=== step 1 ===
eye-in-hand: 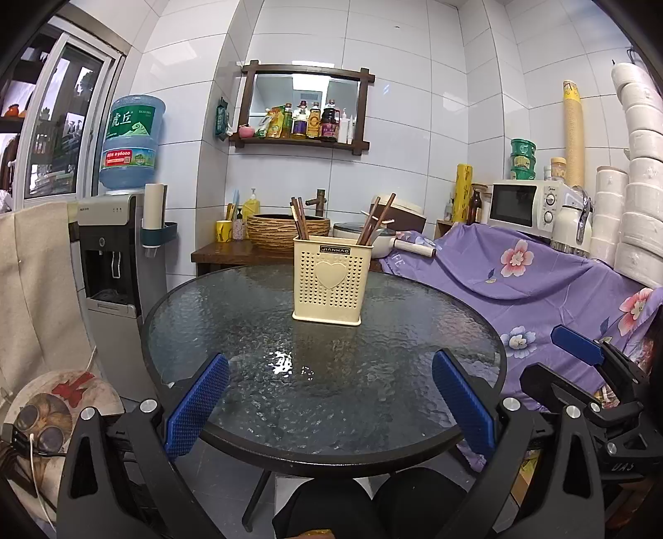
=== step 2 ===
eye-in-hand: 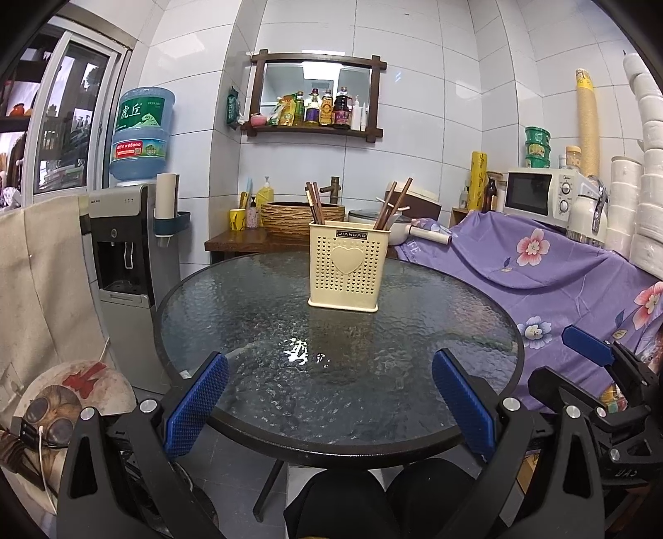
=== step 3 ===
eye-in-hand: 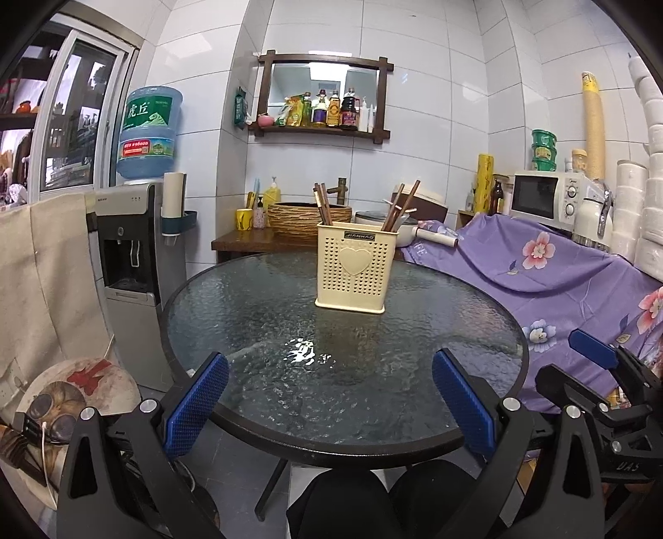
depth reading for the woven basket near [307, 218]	98 centimetres.
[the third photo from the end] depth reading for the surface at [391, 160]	135 centimetres.
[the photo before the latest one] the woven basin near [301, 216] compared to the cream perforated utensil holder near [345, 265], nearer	The cream perforated utensil holder.
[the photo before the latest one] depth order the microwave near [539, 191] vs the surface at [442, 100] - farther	The surface at [442, 100].
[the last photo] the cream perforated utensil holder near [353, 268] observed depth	45 centimetres.
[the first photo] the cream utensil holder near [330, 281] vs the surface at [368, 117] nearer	The cream utensil holder near [330, 281].
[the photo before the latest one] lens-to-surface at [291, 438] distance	20 centimetres.
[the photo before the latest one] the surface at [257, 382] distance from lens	28 centimetres.
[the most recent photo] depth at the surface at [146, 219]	71 centimetres.
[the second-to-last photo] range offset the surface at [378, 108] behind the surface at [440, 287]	56 centimetres.
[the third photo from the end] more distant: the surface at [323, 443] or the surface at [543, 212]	The surface at [543, 212].
